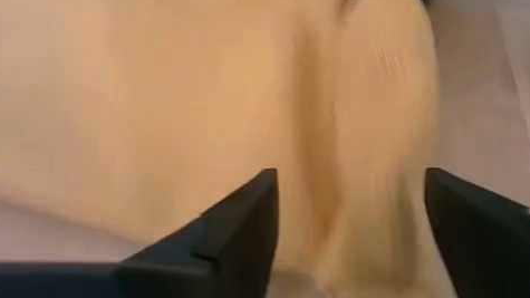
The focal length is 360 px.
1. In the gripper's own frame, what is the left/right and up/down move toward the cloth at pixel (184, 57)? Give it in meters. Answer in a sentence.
The in-plane displacement from the gripper axis to the cloth at pixel (184, 57) amounts to 0.078 meters to the left and 0.026 meters up.
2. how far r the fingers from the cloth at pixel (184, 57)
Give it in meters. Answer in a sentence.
Distance from the claw tips to the cloth is estimated at 0.120 meters.
